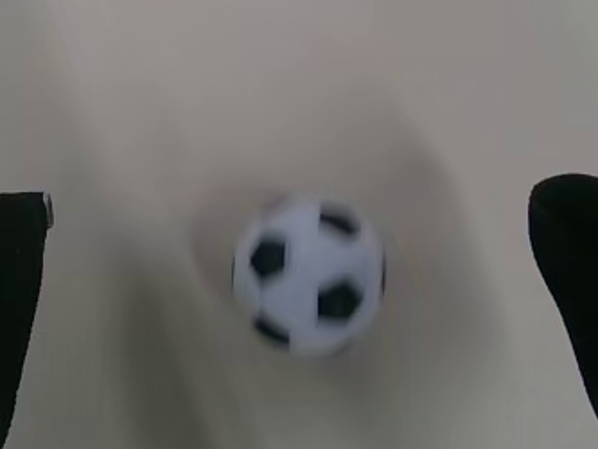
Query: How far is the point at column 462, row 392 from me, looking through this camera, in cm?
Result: Roughly 11.3 cm from the viewpoint.
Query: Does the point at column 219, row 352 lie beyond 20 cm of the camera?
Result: no
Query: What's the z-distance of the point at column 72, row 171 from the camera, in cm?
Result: Roughly 11.8 cm.
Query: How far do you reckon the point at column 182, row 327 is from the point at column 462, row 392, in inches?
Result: roughly 1.8 in
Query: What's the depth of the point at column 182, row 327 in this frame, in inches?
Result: Around 4.5 in.
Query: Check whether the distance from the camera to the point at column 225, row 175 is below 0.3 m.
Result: yes
